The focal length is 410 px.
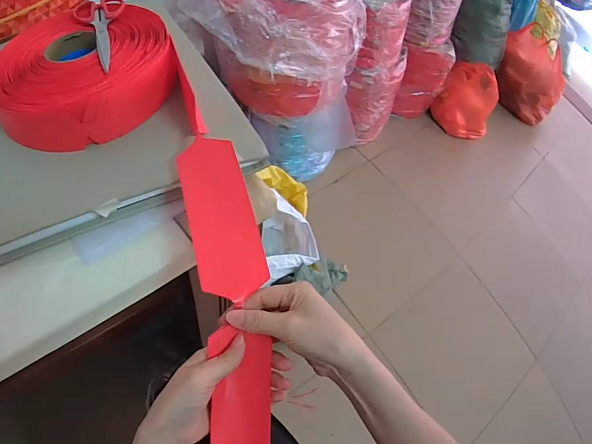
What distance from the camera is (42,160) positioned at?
15.83 inches

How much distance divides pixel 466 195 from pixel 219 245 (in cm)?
145.4

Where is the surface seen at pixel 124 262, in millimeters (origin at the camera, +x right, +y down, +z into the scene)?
(-176, 41, 392)

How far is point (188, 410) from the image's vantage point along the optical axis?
29.8 cm

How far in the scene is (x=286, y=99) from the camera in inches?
40.64

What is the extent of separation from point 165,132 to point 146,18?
0.604ft

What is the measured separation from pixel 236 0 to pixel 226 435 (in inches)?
32.45

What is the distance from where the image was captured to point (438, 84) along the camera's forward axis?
1670mm

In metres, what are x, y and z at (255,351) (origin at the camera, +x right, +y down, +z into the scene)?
(-0.033, 0.113, 0.345)

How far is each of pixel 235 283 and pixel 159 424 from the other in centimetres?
14.0

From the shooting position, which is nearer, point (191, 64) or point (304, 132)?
point (191, 64)

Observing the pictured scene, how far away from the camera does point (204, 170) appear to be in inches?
15.44

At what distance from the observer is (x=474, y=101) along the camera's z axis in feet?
5.746

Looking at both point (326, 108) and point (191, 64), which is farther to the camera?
point (326, 108)

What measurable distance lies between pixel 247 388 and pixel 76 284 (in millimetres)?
204

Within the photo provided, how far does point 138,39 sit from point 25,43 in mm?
170

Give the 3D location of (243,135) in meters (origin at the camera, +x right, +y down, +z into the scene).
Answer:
(-0.059, -0.101, 0.470)

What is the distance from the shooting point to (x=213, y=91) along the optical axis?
0.503 m

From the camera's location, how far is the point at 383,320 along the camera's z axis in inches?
50.22

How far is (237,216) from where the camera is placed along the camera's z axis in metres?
0.381
